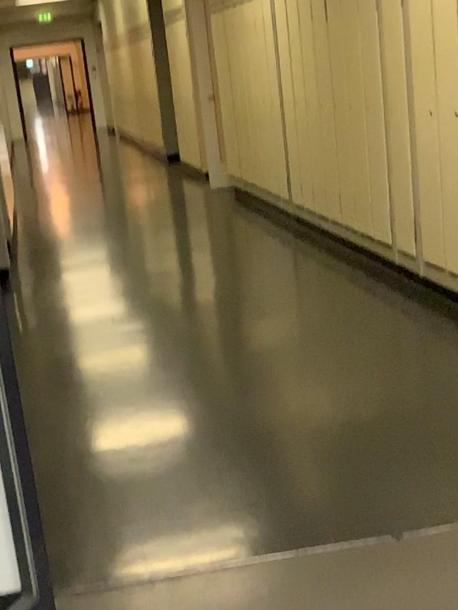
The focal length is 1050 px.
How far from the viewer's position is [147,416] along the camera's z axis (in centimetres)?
438

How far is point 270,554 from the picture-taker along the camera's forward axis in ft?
9.81

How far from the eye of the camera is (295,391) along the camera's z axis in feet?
14.6

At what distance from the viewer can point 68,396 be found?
15.5ft

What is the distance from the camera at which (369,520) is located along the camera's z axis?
315 cm

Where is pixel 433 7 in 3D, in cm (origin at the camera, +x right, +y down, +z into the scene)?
(92, -135, 488)

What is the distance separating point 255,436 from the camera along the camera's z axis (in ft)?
13.1

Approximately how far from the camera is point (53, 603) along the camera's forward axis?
2.83m

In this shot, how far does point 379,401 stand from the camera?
4178 mm

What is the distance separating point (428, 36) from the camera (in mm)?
4972
